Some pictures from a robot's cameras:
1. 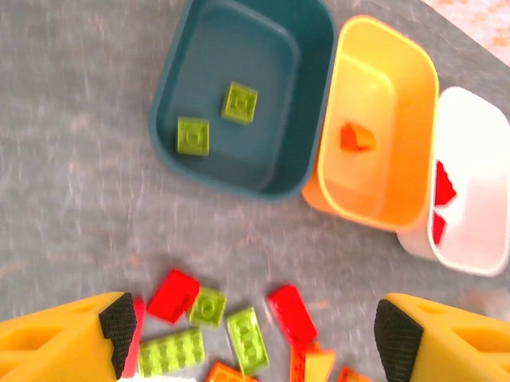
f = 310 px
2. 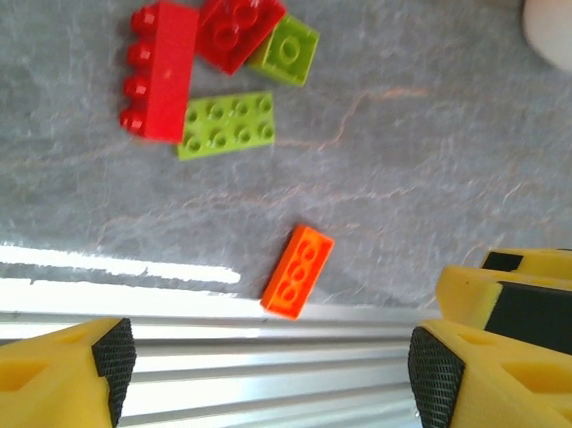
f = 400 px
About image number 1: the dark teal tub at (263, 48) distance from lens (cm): 38.4
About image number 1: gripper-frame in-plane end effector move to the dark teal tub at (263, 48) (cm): right: 0.8, up: 6.4
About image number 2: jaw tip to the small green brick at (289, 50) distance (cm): 18.0
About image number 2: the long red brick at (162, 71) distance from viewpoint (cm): 18.1
